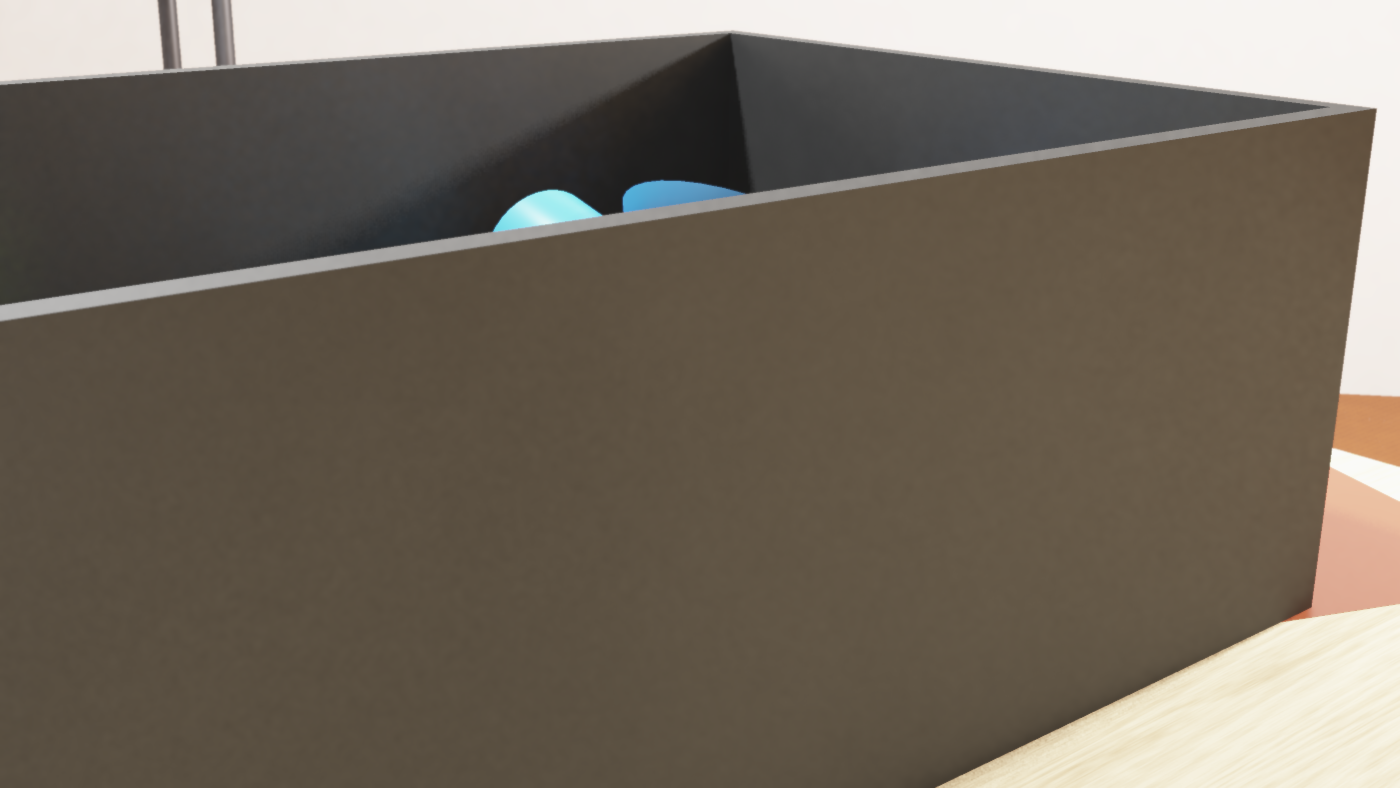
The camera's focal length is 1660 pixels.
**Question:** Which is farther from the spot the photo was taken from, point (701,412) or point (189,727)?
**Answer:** point (701,412)

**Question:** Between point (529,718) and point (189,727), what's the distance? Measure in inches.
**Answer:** 3.9

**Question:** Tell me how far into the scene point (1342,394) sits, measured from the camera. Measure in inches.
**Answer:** 158.8

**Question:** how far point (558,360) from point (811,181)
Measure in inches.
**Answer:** 19.8

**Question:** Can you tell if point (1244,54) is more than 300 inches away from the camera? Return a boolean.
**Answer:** false

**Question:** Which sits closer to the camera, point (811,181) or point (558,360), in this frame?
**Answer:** point (558,360)

